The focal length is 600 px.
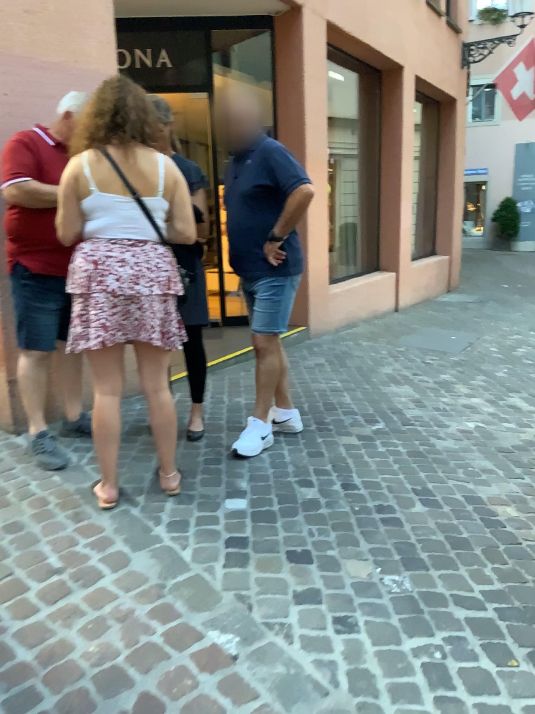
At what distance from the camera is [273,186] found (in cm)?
279

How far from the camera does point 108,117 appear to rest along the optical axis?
216 centimetres

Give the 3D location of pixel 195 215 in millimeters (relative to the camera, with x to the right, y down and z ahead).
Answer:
(-350, -660, 2928)

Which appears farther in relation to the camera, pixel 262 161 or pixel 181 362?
pixel 181 362

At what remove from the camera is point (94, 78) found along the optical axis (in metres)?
3.27

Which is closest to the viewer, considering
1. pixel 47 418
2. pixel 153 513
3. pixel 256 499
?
pixel 153 513

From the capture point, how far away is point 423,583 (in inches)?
74.4

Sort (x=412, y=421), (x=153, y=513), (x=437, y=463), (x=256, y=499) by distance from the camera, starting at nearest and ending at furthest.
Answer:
(x=153, y=513) < (x=256, y=499) < (x=437, y=463) < (x=412, y=421)

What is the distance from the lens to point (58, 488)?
2.48 m

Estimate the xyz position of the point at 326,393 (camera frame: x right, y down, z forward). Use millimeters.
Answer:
(400, 295, 3992)

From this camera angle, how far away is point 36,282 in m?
2.70

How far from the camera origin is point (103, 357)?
2.24 meters

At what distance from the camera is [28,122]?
9.75 feet

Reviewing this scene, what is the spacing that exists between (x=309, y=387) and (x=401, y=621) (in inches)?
97.3

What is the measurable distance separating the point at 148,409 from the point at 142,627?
850 mm

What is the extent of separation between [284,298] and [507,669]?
1.83 m

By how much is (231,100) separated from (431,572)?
2.23m

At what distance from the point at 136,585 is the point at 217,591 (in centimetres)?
25

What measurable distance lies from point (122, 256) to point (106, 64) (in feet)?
5.88

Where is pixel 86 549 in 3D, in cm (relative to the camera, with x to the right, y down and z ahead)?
(-62, 69, 204)

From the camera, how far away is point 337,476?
268 cm

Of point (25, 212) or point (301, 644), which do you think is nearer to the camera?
point (301, 644)

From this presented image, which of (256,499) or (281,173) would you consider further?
(281,173)
